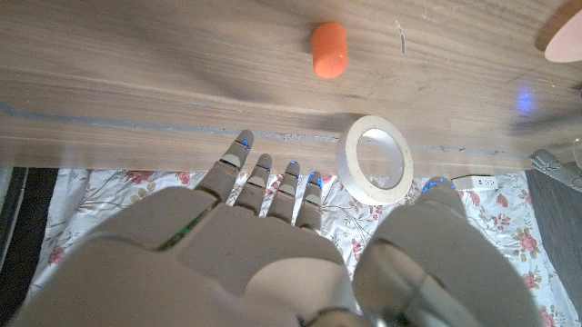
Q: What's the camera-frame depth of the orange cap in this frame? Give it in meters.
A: Close to 0.142 m.
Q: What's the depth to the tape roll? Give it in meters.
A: Depth: 0.271 m.
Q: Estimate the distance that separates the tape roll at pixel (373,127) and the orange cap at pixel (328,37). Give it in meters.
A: That's roughly 0.155 m.
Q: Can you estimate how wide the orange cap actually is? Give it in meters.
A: 0.024 m or so.
